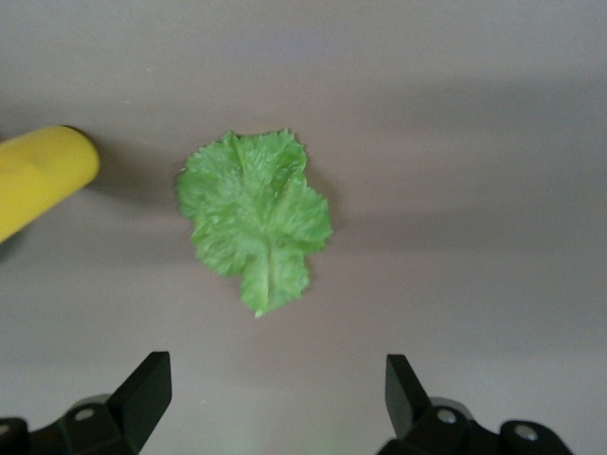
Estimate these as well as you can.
Relative to the camera, is the point at x=365, y=282 farther off than the point at x=555, y=157? Write 1 for yes and 0 for no.

1

How much is the distance from the point at x=550, y=394 to the lettuce near x=254, y=209 in m?

I'd say 0.383 m.

Determine whether the point at x=7, y=324 or the lettuce near x=254, y=209 is closer to the camera.

The lettuce near x=254, y=209 is nearer the lens.

If I'm looking through this camera, how far away is the point at x=431, y=67 in m?

Somewhere near 0.248 m.

